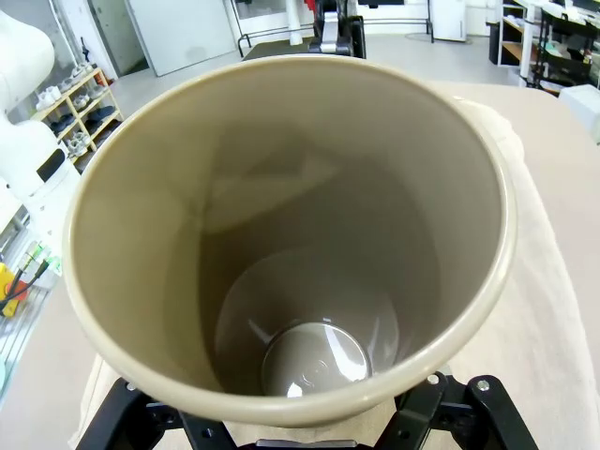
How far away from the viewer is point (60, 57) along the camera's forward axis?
2152 mm

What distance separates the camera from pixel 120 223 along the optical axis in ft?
0.311

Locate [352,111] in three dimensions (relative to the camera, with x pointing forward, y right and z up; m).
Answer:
(0.114, 0.017, 0.043)

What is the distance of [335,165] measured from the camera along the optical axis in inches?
5.09

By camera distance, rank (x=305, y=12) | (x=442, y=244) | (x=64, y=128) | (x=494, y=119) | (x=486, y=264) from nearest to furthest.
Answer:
(x=486, y=264), (x=442, y=244), (x=494, y=119), (x=64, y=128), (x=305, y=12)

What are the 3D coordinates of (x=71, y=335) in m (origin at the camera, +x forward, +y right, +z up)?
(0.245, -0.209, -0.092)

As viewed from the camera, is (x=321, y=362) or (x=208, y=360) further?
(x=321, y=362)

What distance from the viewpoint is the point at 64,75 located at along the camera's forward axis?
2.284 m

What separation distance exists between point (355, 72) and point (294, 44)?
3.564 metres

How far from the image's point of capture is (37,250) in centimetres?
45.9

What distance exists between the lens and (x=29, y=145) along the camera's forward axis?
0.359m

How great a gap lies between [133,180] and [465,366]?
191mm

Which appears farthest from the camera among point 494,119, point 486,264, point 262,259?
point 494,119

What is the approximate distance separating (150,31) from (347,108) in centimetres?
403.4

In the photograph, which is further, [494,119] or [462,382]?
[494,119]

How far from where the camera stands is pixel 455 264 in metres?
0.096

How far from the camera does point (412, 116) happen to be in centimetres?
10.2

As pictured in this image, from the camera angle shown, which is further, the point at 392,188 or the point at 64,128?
the point at 64,128

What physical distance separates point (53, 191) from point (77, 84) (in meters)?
2.635

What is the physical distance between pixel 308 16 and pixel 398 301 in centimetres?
363.7

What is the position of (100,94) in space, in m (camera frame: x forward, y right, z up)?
(2.496, -1.830, 1.245)

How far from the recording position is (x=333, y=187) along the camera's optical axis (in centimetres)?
13.6

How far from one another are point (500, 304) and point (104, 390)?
28.7cm
